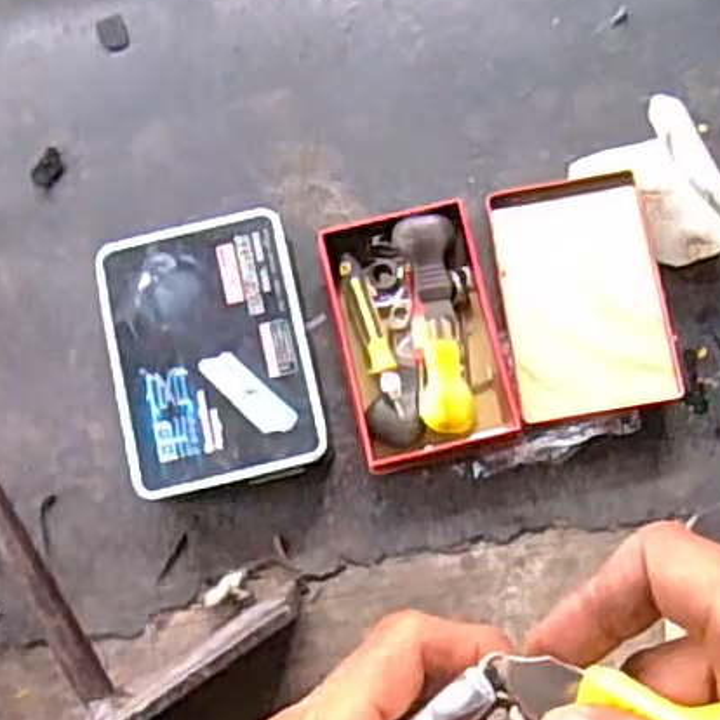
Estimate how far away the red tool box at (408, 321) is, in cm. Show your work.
Edge pixels: (385, 213), (445, 455)
Physical size ~ 16.1 cm
Apparent size = sqrt((445 - 385)**2 + (455 - 213)**2) = 249 px
Focal length ~ 1030 px
Depth = focal length * physical size / apparent size = 1030 * 16.1 / 249 = 66.6 cm
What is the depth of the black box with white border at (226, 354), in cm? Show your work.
Edge pixels: (180, 225), (235, 485)
Physical size ~ 16.6 cm
Apparent size = sqrt((235 - 180)**2 + (485 - 225)**2) = 266 px
Depth = focal length * physical size / apparent size = 1030 * 16.6 / 266 = 64.3 cm
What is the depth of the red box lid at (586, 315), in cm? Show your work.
Edge pixels: (563, 180), (606, 415)
Physical size ~ 15.6 cm
Apparent size = sqrt((606 - 563)**2 + (415 - 180)**2) = 239 px
Depth = focal length * physical size / apparent size = 1030 * 15.6 / 239 = 67.2 cm
